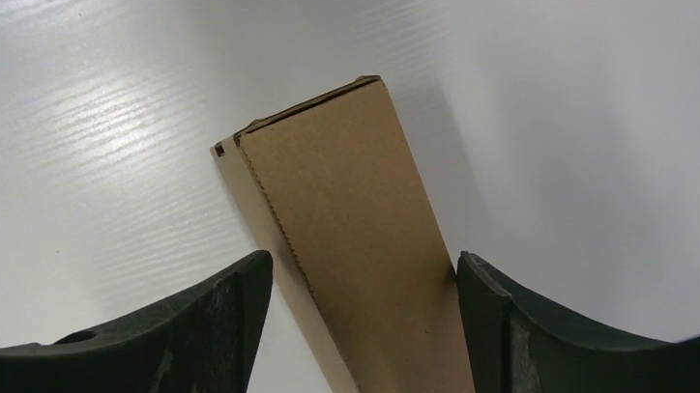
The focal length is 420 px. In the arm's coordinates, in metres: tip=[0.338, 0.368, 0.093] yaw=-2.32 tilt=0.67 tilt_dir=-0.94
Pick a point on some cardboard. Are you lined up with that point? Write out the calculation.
Cardboard: at (319, 171)
Where the gripper would land if it went straight down: (363, 260)
Gap right in the image ≈ -0.014 m
Gap up in the image ≈ 0.034 m
Image right, in the arm's axes = (cos(yaw), sin(yaw)) = (cos(-2.32), sin(-2.32)) = (-0.681, -0.732)
Image up, in the arm's axes = (-sin(yaw), cos(yaw)) = (0.732, -0.681)
Move = gap right * image right + gap up * image up = -0.014 * (-0.681, -0.732) + 0.034 * (0.732, -0.681) = (0.034, -0.013) m
Target = tip + move = (0.338, 0.368) + (0.034, -0.013) = (0.372, 0.355) m
Length of the move = sqrt(0.034^2 + (-0.013)^2) = 0.036 m
Lined up (within 0.02 m)? 0.036 >= 0.02, so no
